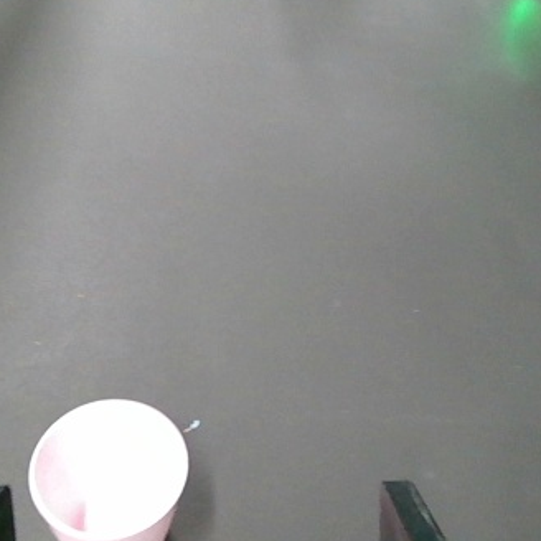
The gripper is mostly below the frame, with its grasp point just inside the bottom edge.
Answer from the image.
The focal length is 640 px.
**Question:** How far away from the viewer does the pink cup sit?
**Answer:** The camera is 0.365 metres from the pink cup.

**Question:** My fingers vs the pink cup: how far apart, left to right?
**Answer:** Approximately 0.065 metres to the left.

